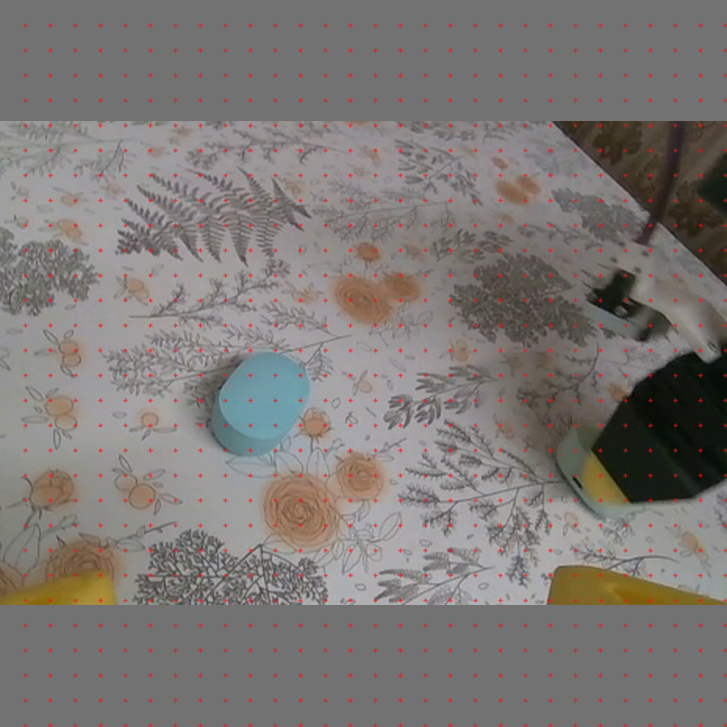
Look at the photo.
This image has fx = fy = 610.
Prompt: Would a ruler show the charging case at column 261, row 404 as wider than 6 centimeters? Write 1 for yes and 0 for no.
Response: 0

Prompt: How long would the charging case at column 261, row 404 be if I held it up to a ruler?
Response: 6 centimeters

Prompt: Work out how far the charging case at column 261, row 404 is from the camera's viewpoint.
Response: 31 centimeters

